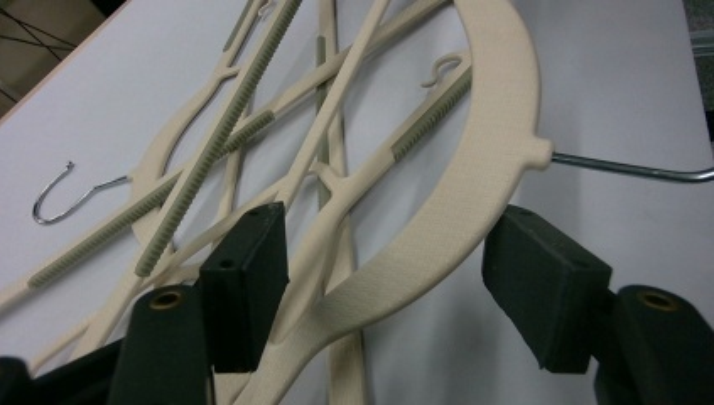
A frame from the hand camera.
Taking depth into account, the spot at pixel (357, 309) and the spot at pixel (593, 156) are 10.9cm apart.
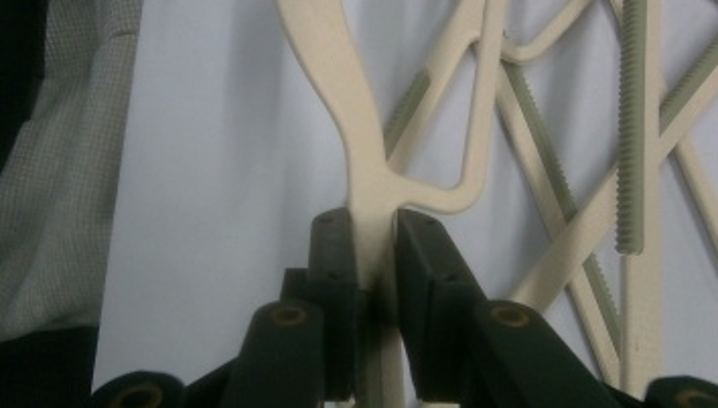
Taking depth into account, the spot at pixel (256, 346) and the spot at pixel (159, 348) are 10.5cm apart.
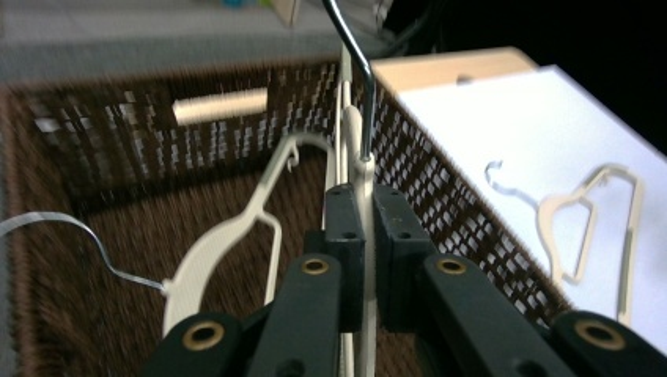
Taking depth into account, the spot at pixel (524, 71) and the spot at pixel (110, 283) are 79.3cm apart.
